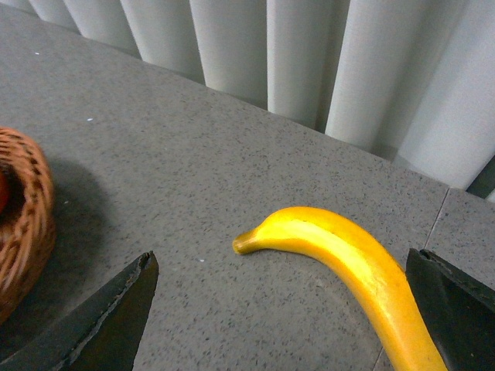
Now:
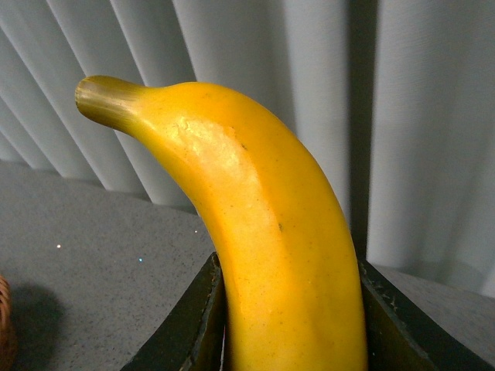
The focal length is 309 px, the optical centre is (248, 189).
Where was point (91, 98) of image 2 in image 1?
moved
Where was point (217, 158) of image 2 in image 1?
moved
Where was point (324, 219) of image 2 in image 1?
moved
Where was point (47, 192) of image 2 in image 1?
[66, 52]
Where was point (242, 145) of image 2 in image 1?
moved
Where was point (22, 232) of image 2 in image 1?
[39, 95]
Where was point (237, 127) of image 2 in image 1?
moved
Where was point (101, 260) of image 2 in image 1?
[148, 144]
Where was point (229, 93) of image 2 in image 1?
moved
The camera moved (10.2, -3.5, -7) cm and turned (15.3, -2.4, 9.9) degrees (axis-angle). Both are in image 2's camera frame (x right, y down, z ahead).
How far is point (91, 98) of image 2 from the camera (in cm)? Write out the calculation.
In image 1: it moved, so can't triangulate
Depth by eye ≈ 9.7 cm
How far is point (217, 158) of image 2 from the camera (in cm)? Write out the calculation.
In image 1: it moved, so can't triangulate
Depth by eye ≈ 7.8 cm
